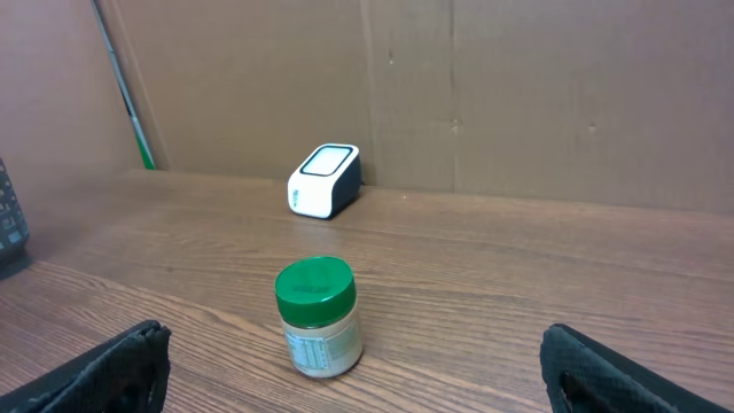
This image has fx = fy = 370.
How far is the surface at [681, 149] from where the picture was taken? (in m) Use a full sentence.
From where the picture was taken, the surface at [681, 149] is about 0.485 metres away.

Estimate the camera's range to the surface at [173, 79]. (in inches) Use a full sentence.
The distance between the lens and the surface at [173, 79] is 33.6 inches.

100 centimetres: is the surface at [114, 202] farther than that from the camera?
No

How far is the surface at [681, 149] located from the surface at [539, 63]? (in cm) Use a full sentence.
A straight line from the surface at [681, 149] to the surface at [539, 63] would be 21.6 centimetres long.

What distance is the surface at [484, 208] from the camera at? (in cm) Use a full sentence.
From where the picture was taken, the surface at [484, 208] is about 57.8 centimetres away.

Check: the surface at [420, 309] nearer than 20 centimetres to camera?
No

